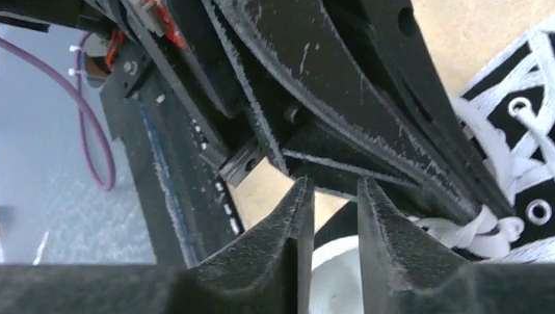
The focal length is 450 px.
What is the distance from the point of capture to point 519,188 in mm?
159

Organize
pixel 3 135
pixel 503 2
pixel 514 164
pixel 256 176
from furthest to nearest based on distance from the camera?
1. pixel 3 135
2. pixel 256 176
3. pixel 503 2
4. pixel 514 164

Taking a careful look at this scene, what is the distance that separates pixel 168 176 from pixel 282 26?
1.116 ft

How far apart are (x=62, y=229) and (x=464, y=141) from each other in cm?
55.8

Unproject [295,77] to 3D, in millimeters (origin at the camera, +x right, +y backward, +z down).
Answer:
(5, -107, -19)

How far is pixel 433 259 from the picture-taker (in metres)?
0.078

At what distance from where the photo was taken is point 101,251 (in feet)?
1.674

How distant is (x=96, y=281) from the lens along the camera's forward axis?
0.120 feet

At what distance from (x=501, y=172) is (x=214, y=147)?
10.5cm

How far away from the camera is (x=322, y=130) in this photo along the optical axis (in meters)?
0.152

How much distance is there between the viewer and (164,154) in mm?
430

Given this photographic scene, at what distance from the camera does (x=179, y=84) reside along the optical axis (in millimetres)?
131

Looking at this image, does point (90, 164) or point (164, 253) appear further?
point (90, 164)

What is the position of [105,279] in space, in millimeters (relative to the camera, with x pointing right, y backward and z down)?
(-13, -36, 9)

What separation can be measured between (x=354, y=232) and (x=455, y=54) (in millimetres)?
111

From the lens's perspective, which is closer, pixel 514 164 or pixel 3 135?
pixel 514 164

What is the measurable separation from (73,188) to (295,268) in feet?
1.793

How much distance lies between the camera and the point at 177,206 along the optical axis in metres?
0.411

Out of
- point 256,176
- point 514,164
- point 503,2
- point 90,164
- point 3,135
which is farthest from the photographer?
point 3,135

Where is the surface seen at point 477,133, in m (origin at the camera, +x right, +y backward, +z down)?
(0.076, -0.163, -0.009)

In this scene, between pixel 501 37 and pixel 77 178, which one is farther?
pixel 77 178

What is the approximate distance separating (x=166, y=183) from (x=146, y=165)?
0.040m

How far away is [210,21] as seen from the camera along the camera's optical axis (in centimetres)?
10.4
